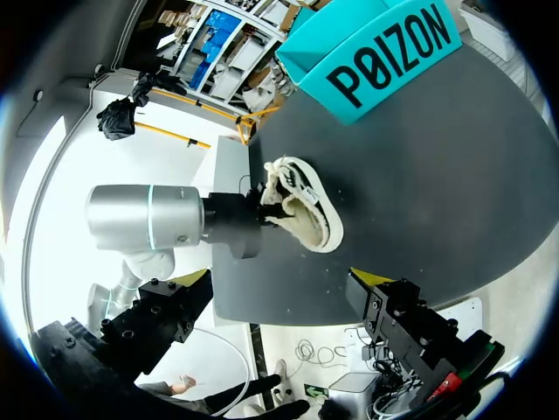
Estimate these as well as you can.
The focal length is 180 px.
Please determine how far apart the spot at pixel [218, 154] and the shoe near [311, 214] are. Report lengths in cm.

I'd say 43 cm.

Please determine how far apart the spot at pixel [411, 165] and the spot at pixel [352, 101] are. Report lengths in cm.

I'd say 17 cm.

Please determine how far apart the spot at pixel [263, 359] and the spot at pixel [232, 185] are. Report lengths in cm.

I'd say 179 cm.

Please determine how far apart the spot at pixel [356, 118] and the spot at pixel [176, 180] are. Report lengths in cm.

I'd say 180 cm.

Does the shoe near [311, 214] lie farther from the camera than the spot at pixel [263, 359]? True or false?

False

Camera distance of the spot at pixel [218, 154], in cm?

That's 61 cm.

